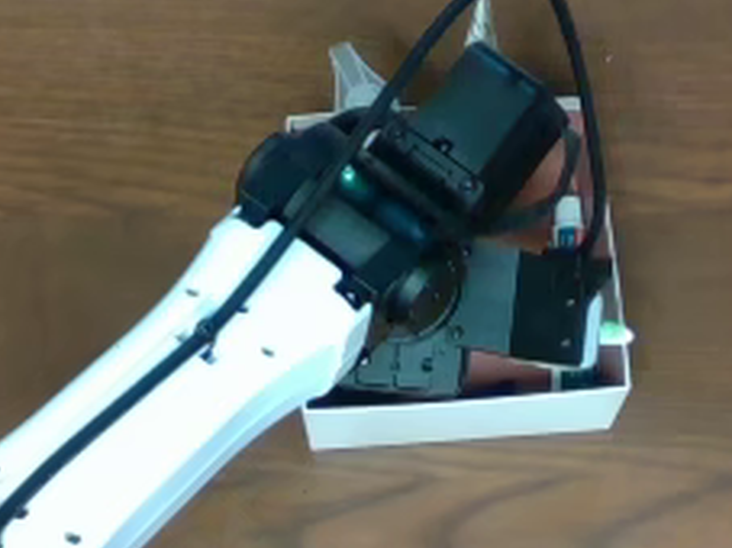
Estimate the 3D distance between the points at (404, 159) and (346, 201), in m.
0.067
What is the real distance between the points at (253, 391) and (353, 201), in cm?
8.7
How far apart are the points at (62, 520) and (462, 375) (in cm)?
30.0
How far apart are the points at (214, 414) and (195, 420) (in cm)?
0.8
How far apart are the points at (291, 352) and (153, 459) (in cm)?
6.4
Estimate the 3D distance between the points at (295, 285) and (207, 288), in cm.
3.0
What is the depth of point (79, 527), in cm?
45.1
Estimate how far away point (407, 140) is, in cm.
59.9
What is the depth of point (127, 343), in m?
0.491
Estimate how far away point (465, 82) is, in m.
0.598
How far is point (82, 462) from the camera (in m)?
0.461
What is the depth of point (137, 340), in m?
0.492
